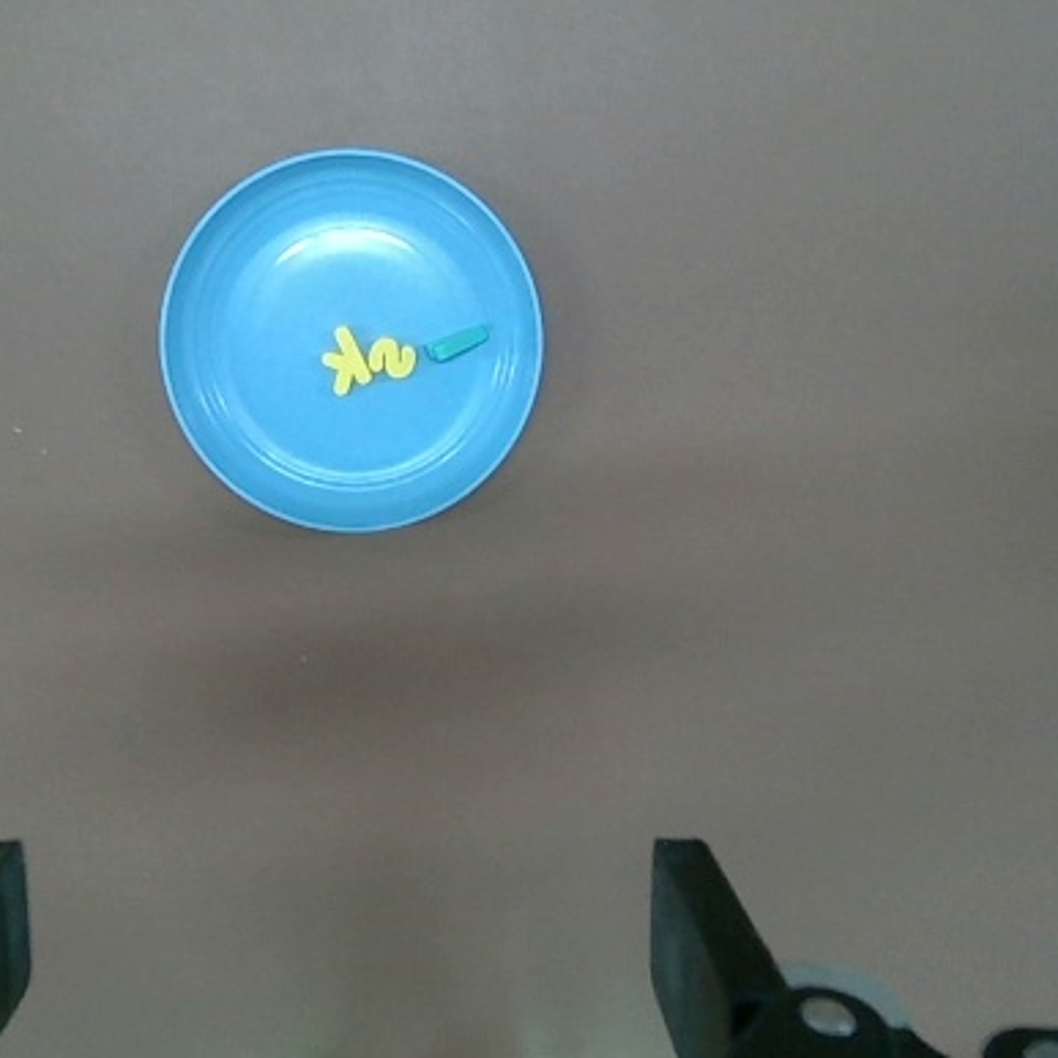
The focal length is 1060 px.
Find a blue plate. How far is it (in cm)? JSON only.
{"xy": [351, 326], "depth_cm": 56.3}
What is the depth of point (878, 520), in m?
0.60
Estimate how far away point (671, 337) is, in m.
0.57
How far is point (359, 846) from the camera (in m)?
0.63
